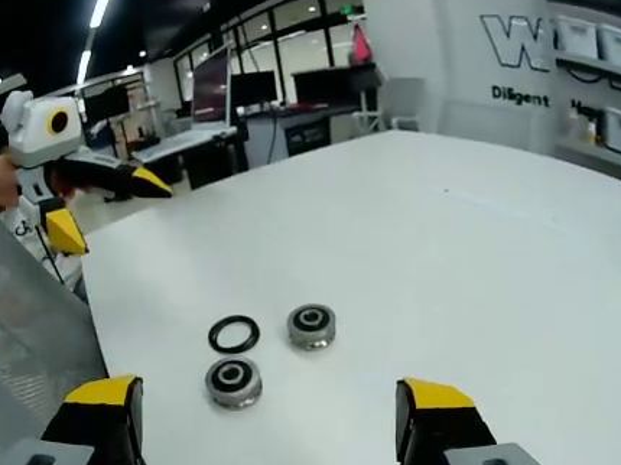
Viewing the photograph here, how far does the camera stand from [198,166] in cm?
237.5

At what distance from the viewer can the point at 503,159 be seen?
72.6cm

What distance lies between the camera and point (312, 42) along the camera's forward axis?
3.22m

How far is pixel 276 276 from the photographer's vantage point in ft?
1.14

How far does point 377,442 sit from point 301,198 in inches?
17.26

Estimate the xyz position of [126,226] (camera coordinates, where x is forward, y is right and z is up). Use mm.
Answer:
(521, -359, 12)

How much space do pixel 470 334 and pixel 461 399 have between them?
0.15m

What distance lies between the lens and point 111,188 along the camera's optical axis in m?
0.26

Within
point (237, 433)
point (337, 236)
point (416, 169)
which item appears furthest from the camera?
point (416, 169)

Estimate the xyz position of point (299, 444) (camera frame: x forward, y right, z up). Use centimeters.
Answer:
(17.0, -0.2, -14.2)

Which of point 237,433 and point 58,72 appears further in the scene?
point 58,72

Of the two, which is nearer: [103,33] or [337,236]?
[337,236]

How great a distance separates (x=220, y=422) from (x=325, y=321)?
0.12m

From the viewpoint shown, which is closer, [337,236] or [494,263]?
[494,263]

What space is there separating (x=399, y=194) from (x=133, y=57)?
5.01 meters

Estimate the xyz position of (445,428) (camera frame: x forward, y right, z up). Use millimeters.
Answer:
(94, 56, -76)

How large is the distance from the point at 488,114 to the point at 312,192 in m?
0.92

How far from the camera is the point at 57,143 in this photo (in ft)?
0.70

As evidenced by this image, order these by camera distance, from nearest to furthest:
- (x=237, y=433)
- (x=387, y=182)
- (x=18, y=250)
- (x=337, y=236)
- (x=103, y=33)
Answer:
1. (x=237, y=433)
2. (x=18, y=250)
3. (x=337, y=236)
4. (x=387, y=182)
5. (x=103, y=33)

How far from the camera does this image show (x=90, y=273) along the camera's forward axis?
0.37m

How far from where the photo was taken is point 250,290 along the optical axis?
32.4 cm

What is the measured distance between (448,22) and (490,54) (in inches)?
15.02

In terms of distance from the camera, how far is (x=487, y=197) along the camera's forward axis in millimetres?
502
